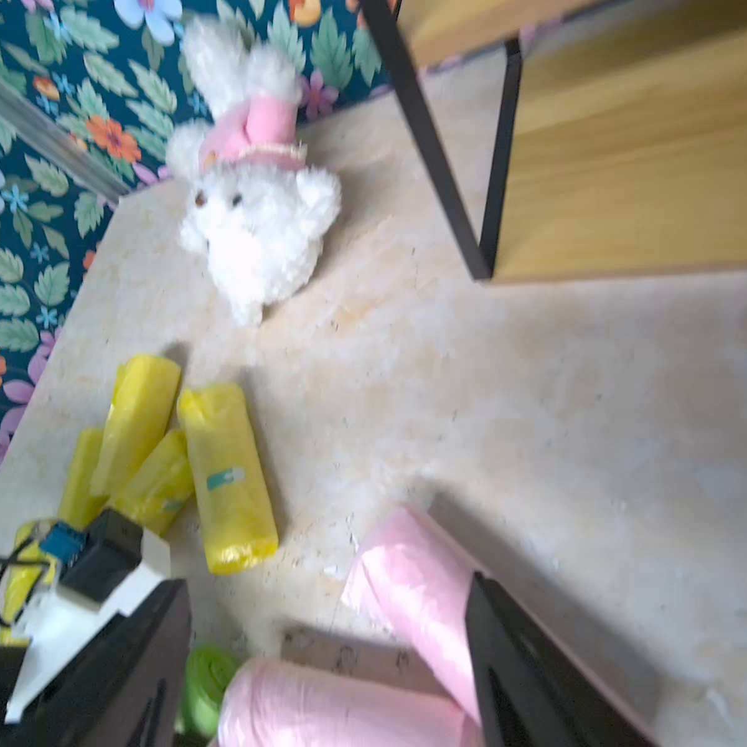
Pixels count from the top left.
Is the lime green roll located at (x=215, y=665) positioned to the left or right of the gripper in this frame? Answer in JSON. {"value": "left"}
How much left-right adjustment before the fingers are lined up with the pink roll located at (x=289, y=706)? Measure in cm. Answer in JSON. Positive means right. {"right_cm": -1.9}
How much further along its pointing direction must the tool tip go to reach the level of the pink roll located at (x=289, y=706)? Measure in cm. Answer in JSON. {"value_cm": 5.9}
How much more forward travel do the fingers need to be level with the lime green roll located at (x=215, y=665)? Measure in cm. Answer in JSON. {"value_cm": 10.2}
